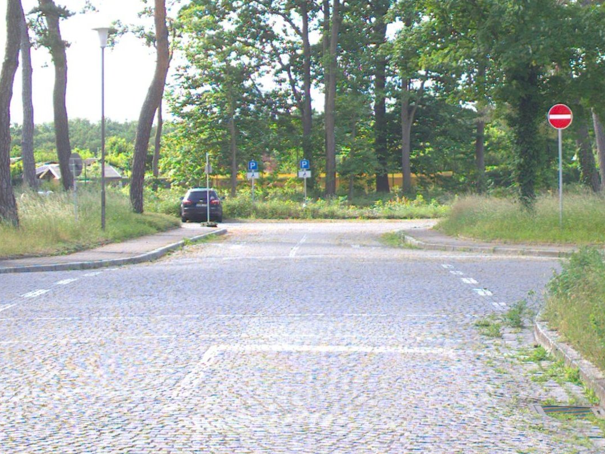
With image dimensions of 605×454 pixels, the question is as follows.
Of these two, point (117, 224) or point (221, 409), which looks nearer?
point (221, 409)

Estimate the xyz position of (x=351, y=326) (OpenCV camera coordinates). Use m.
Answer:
(0.52, 1.04, 20.46)

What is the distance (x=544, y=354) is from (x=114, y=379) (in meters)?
4.65

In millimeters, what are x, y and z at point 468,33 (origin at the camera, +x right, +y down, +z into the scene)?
(4441, -5133, 51785)

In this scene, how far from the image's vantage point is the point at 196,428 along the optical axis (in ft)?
38.9

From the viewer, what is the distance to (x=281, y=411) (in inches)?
508

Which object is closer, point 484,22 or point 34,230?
point 34,230

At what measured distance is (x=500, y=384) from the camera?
15101 mm

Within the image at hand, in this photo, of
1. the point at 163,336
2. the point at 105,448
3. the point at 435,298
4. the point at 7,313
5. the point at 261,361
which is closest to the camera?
the point at 105,448

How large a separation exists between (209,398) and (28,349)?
5.22 metres

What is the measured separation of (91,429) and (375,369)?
4.50 m

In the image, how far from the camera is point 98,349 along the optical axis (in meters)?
18.1

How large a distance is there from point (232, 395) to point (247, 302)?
425 inches

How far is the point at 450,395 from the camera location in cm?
1410

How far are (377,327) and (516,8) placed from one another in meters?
28.7

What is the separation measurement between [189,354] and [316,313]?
5096 mm

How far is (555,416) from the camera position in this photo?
45.0ft

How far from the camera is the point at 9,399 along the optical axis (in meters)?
13.9

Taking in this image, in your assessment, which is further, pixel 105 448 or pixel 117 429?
pixel 117 429

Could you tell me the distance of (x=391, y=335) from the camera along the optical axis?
1940cm

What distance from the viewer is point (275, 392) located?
13974mm

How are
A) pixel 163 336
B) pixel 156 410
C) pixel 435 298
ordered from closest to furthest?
pixel 156 410, pixel 163 336, pixel 435 298

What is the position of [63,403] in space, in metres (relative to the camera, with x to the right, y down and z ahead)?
(-1.65, 1.21, 13.49)
